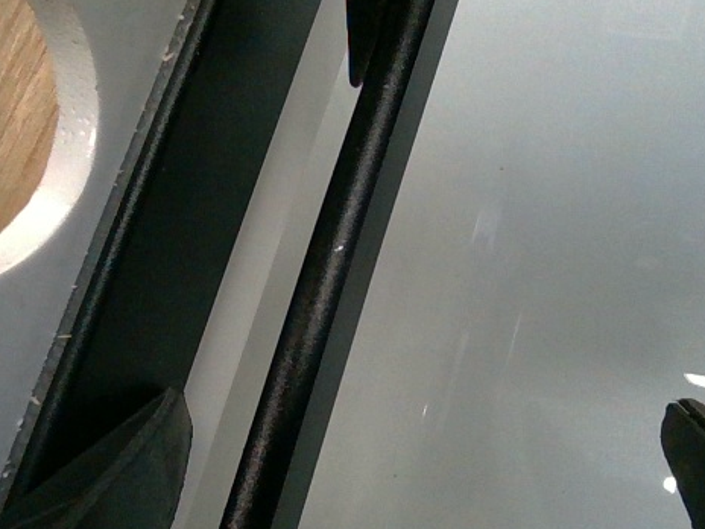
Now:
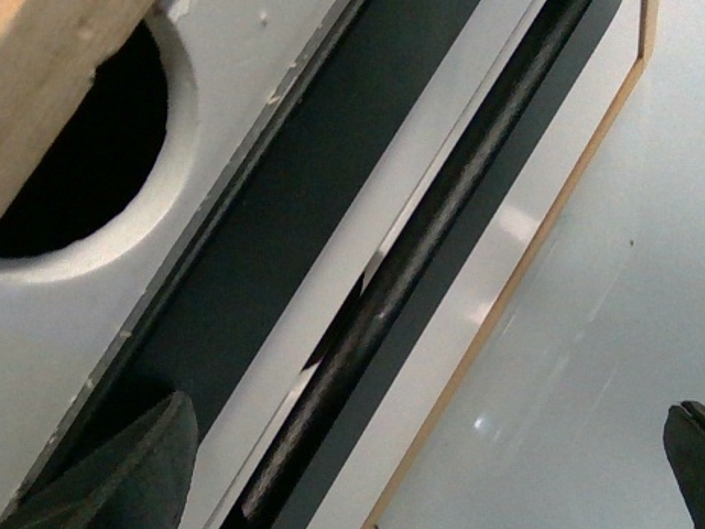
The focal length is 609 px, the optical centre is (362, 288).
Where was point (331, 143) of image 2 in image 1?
moved
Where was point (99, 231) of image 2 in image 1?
moved
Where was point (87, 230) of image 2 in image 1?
moved
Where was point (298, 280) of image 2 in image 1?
moved
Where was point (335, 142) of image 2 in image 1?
moved
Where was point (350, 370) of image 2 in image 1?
moved
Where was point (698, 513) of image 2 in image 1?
on the gripper
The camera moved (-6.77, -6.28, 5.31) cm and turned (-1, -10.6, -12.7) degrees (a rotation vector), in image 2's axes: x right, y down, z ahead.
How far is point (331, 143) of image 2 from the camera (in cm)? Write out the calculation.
In image 1: it moved, so can't triangulate
Depth by eye ≈ 10.1 cm
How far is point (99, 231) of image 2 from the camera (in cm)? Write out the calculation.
In image 1: it moved, so can't triangulate
Depth by eye ≈ 8.2 cm
